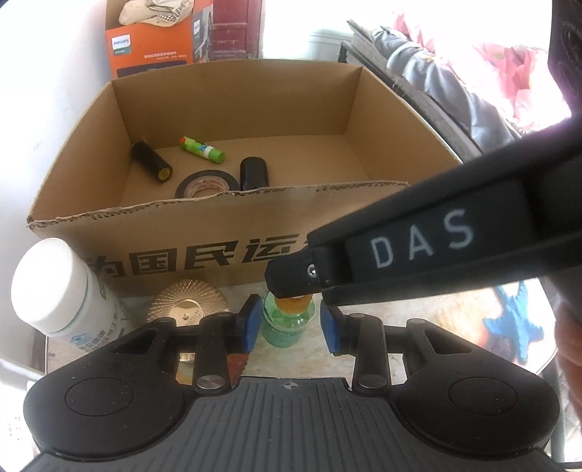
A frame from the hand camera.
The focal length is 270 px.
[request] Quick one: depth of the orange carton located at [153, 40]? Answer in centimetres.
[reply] 82.6 centimeters
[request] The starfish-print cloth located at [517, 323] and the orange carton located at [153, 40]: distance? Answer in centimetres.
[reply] 141.9 centimeters
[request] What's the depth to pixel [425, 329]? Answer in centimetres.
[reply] 8.7 centimeters
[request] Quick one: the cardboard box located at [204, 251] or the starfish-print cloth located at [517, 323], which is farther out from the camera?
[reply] the starfish-print cloth
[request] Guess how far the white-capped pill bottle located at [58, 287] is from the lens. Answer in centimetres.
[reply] 9.9 centimeters
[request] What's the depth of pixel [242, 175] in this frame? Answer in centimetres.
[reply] 28.9 centimeters
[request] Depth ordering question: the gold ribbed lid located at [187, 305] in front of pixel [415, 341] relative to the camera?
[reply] nope
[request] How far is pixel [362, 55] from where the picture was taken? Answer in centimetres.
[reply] 98.9 centimeters
